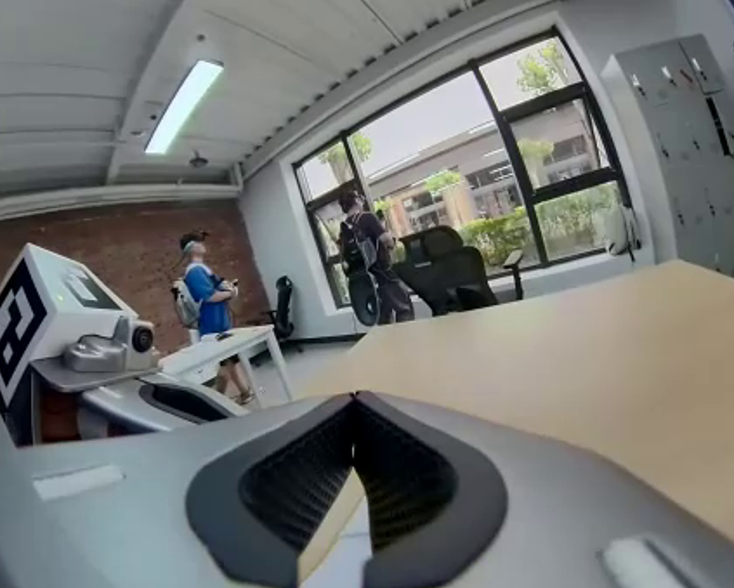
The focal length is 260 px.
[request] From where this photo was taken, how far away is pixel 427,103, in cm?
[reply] 227.7
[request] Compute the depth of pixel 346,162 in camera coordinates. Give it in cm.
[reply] 292.2
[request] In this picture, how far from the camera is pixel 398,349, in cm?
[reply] 69.8
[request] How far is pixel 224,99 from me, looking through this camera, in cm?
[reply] 185.7
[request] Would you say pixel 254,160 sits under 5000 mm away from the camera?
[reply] Yes.
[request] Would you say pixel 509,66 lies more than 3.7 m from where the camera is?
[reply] No.
